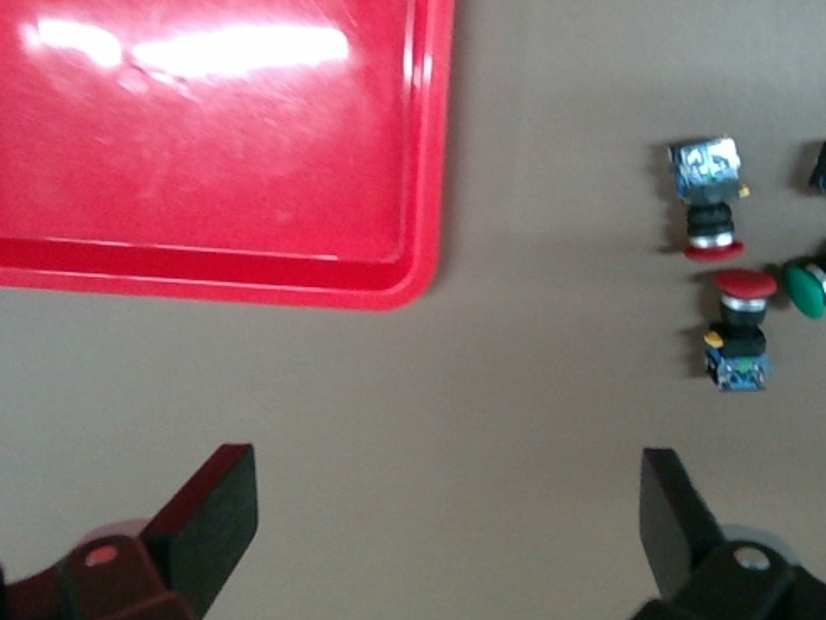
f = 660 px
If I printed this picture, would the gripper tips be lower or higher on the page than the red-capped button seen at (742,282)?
lower
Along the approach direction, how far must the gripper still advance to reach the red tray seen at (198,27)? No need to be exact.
25 cm
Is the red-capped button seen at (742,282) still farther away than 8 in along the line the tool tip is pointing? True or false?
true
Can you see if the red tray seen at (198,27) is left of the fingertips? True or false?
true
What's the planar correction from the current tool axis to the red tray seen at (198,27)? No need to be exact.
left: 17 cm; up: 17 cm
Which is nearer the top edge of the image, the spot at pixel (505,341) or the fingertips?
the spot at pixel (505,341)
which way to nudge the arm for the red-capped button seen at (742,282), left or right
right
